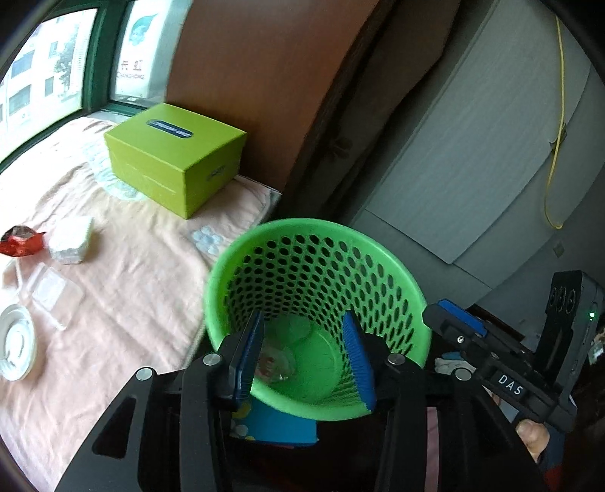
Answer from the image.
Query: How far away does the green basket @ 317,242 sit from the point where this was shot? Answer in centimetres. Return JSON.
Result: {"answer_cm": 36.2}
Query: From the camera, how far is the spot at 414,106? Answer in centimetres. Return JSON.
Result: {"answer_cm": 46.0}
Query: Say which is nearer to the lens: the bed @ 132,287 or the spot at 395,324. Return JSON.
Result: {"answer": "bed @ 132,287"}
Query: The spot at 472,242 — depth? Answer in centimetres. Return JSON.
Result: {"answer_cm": 59.7}
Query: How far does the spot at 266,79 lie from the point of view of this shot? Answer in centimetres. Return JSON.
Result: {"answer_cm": 27.5}
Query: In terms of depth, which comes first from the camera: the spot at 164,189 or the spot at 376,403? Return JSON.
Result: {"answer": "spot at 376,403"}
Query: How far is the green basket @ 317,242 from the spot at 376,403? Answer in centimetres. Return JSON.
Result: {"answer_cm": 30.9}
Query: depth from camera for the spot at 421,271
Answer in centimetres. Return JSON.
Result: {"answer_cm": 73.8}
